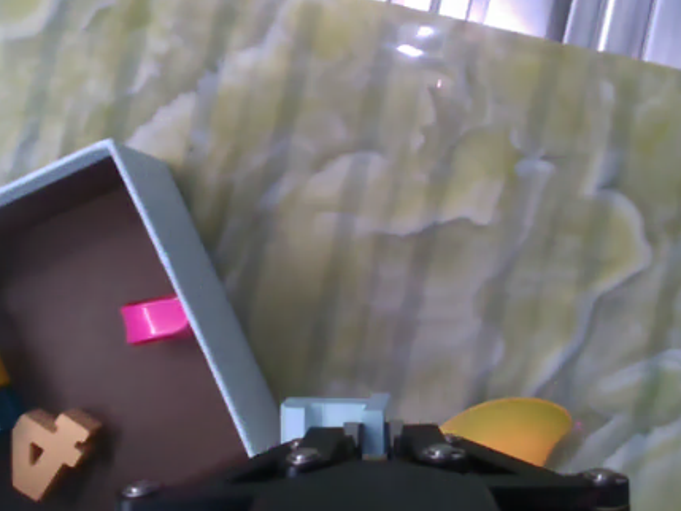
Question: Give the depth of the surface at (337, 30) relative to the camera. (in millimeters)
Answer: 350 mm

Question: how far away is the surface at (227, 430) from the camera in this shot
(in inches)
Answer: 13.8 in

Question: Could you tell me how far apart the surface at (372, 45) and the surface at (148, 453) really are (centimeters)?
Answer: 22.5 cm

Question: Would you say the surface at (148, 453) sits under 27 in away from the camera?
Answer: yes

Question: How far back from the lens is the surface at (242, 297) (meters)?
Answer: 0.353 m

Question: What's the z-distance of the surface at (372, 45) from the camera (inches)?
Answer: 13.7 in

